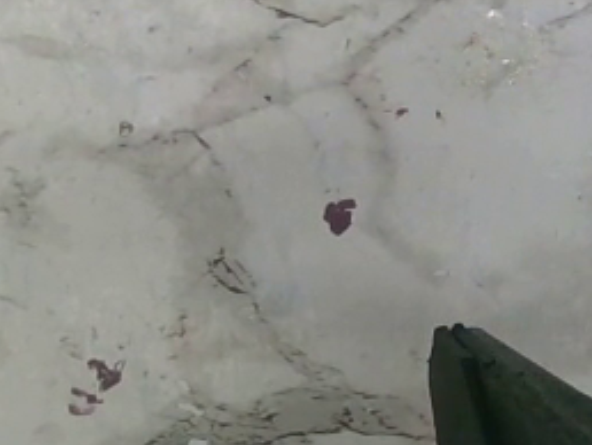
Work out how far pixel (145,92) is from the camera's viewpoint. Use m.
Somewhere near 0.234 meters.
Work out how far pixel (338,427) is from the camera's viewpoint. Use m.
Somewhere near 0.240 meters.
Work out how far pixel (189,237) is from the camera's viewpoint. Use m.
Somewhere near 0.238 meters.
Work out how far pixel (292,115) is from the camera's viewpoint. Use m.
Somewhere near 0.230 meters.
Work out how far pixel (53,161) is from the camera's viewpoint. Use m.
Somewhere near 0.241 meters.
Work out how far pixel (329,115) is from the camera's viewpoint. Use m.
Somewhere near 0.228 meters.
